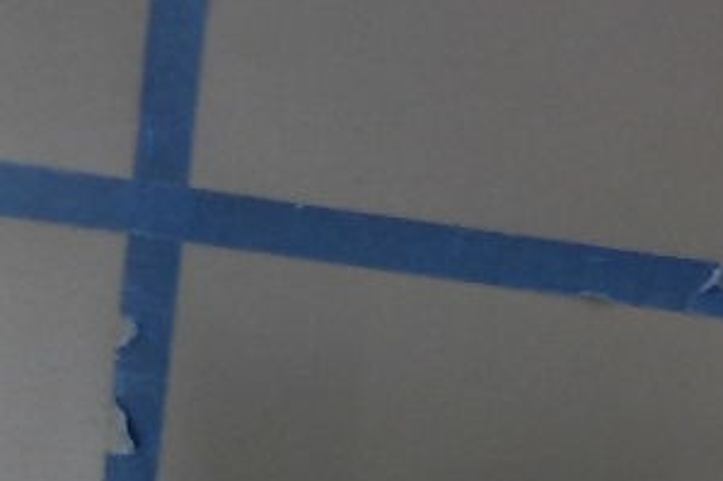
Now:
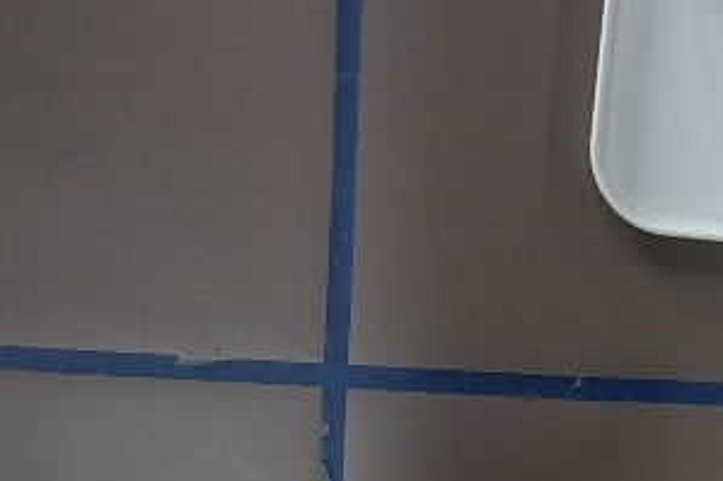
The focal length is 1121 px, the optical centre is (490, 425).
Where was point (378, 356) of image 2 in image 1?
[258, 177]
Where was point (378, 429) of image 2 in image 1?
[249, 341]
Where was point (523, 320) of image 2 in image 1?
[604, 117]
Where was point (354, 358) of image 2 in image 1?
[203, 176]
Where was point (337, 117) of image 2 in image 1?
out of view
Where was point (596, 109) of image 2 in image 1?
out of view
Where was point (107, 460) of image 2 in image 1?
out of view
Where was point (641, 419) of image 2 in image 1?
out of view
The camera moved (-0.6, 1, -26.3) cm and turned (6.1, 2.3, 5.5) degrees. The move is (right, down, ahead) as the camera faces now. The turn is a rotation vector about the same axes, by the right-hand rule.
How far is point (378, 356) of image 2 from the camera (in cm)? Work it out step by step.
Match in image 1: (258, 177)
Lens distortion: small
With the camera's turn undone = (258, 177) rotated by (-6.1, -2.3, -5.5) degrees = (198, 323)
Parallax in x = 198 − 378 = -180 px
Pixels from centre = 198 − 490 = -292 px
Depth = (focal length × move right − pixels from centre × move ahead) / parallax = (1121 × (-0.6) − (-292) × (-26.3)) / (-180) = (-672.6 − 7679.6) / (-180) = -8352.2 / (-180) = 46.4 cm
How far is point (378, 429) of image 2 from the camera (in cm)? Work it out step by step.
Match in image 1: (249, 341)
Lens distortion: small
With the camera's turn undone = (249, 341) rotated by (-6.1, -2.3, -5.5) degrees = (201, 486)
Parallax in x = 201 − 378 = -177 px
Pixels from centre = 201 − 490 = -289 px
Depth = (focal length × move right − pixels from centre × move ahead) / parallax = (1121 × (-0.6) − (-289) × (-26.3)) / (-177) = (-672.6 − 7600.7) / (-177) = -8273.3 / (-177) = 46.7 cm
